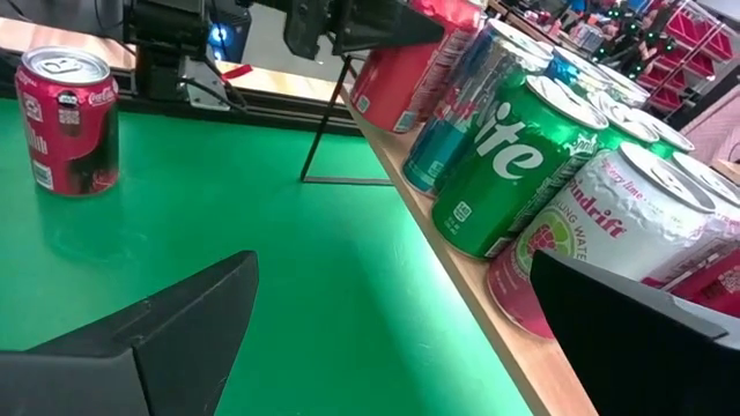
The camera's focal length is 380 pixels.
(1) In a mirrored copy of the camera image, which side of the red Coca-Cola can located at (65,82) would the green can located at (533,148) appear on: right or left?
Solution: Left.
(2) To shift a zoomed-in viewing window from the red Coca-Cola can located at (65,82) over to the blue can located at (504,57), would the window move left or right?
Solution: Right.
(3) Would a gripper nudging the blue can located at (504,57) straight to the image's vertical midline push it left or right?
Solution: Left.
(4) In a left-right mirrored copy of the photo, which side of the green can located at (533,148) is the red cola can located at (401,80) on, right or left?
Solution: Right.
